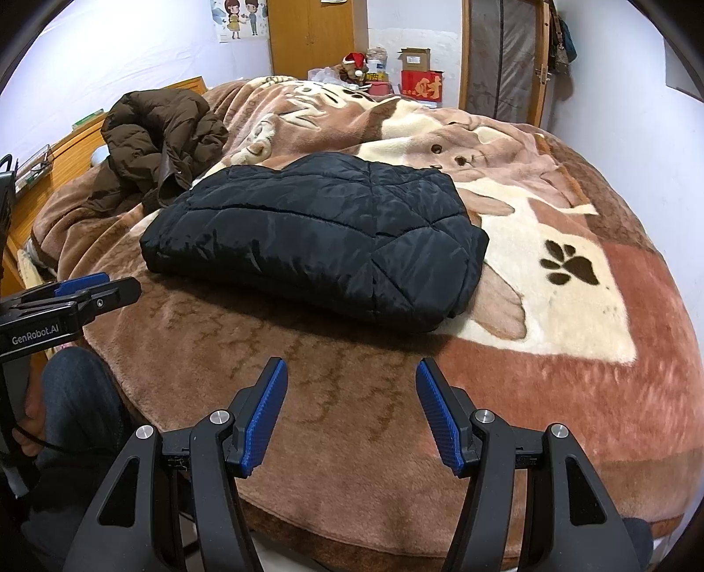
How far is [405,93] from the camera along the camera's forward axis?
205.0cm

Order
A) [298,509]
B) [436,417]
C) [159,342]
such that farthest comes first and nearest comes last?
[159,342], [298,509], [436,417]

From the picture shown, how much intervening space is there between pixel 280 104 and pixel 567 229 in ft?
2.695

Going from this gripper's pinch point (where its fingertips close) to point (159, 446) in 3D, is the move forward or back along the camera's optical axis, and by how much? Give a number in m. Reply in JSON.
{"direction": "back", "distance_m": 0.071}

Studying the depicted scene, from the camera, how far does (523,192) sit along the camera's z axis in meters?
0.499

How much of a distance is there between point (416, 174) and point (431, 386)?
35.7cm

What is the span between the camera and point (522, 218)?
42.8 centimetres

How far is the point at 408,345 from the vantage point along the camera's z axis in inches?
11.35

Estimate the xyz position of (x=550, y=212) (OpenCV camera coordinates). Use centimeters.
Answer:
(42.3, -17.6, 43.6)

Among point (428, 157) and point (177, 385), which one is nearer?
point (177, 385)

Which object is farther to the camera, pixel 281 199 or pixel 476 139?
pixel 476 139

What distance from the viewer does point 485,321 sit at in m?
0.306

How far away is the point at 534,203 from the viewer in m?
0.463

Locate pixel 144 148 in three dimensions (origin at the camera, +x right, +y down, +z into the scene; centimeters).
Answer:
(-59.4, -42.6, 52.4)

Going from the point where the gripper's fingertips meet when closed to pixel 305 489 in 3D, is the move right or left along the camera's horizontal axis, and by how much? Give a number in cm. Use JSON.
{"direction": "left", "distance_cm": 4.0}

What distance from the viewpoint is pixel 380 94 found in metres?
1.966

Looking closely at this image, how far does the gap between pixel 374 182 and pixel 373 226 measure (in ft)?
0.286

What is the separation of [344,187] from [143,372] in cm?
33.9

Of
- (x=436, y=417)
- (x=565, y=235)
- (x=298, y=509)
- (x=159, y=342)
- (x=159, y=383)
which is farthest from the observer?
(x=565, y=235)

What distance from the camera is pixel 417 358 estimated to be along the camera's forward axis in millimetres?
275

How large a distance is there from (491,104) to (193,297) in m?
3.265

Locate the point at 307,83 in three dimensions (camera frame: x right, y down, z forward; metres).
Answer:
(-0.142, -0.706, 0.691)

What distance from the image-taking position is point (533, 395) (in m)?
0.230

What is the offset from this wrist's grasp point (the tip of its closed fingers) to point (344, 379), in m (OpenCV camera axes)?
(-0.006, 0.048, 0.134)

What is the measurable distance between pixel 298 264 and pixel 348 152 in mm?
488

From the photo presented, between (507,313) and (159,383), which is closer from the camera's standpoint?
(159,383)

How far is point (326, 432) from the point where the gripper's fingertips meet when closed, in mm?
132
